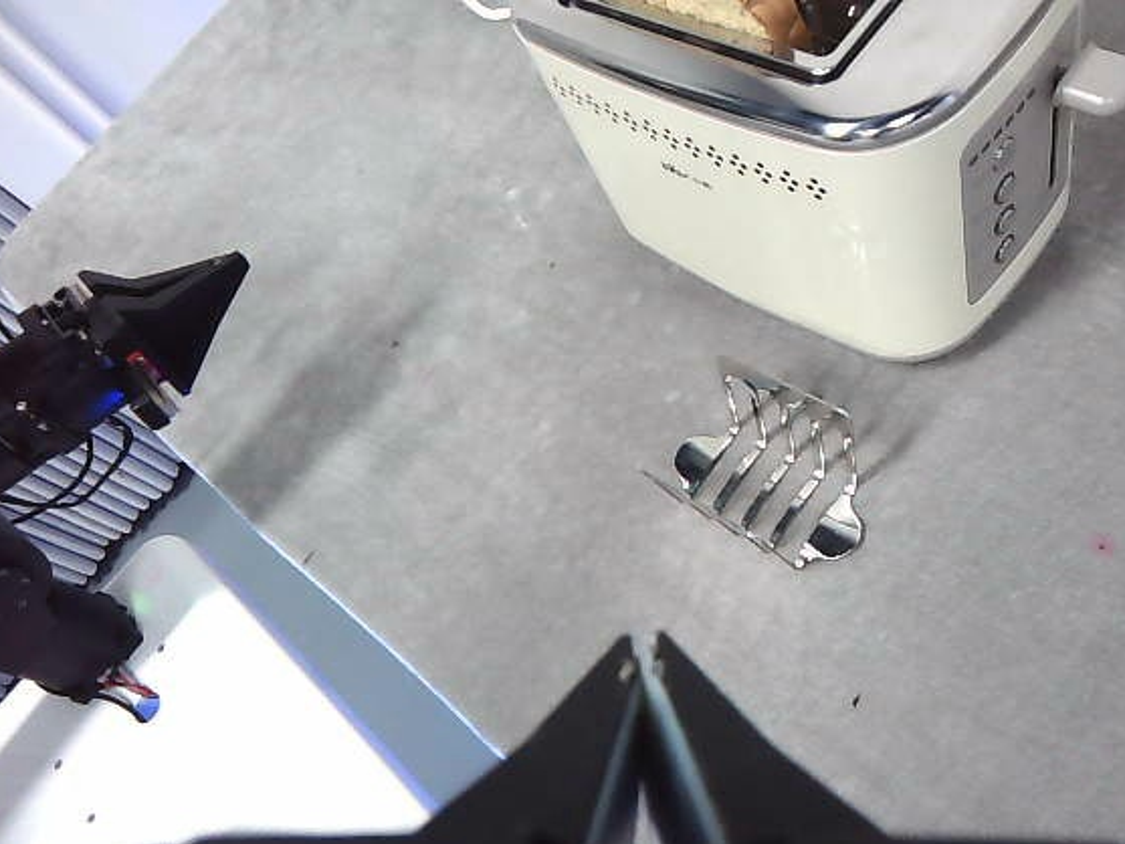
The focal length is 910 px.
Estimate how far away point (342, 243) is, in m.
0.683
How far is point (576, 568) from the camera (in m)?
0.505
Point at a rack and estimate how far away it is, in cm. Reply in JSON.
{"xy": [774, 475], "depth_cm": 48.7}
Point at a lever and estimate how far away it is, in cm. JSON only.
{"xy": [1097, 83], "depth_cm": 36.1}
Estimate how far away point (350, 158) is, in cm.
72.2
